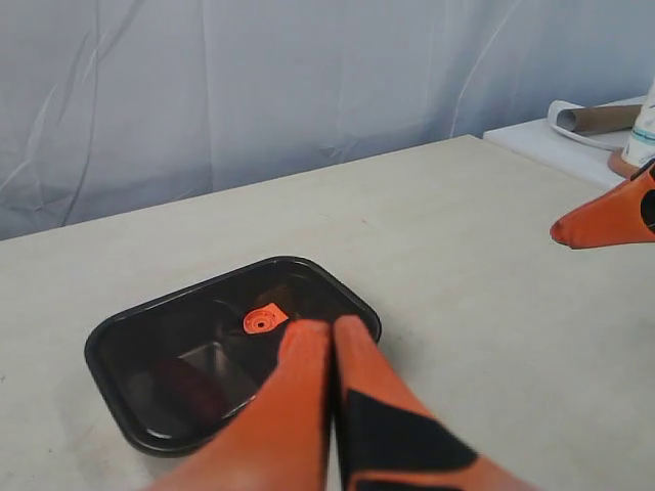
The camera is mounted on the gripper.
measured depth of the container at pixel (x=225, y=353): 48.5 centimeters
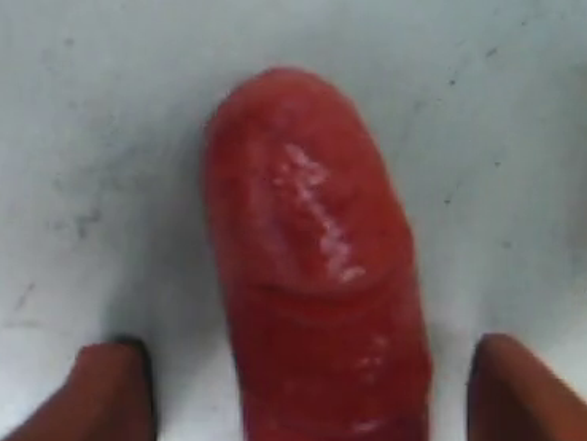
measured depth of the sausage at pixel (x=320, y=371): 10.2 centimeters
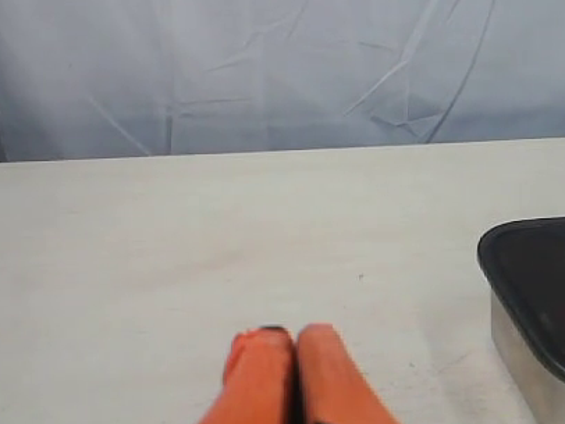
measured depth of the surface at (x=415, y=50): 71.9 centimeters
